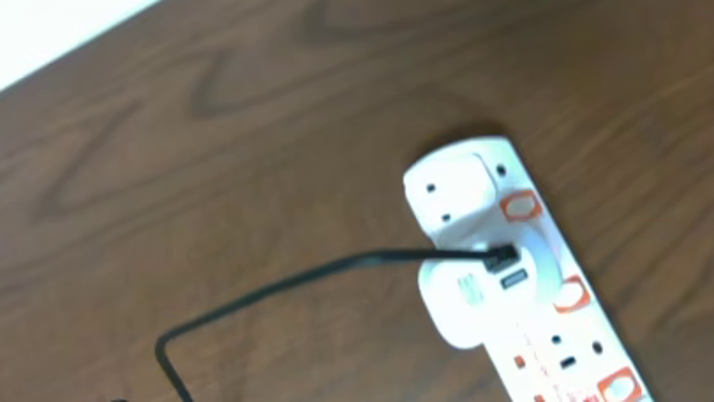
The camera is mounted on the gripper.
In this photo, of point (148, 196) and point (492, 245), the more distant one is point (148, 196).
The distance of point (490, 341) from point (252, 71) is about 24 cm.
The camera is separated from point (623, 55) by 34 cm.
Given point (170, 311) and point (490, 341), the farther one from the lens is point (170, 311).
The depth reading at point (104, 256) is 41 cm.
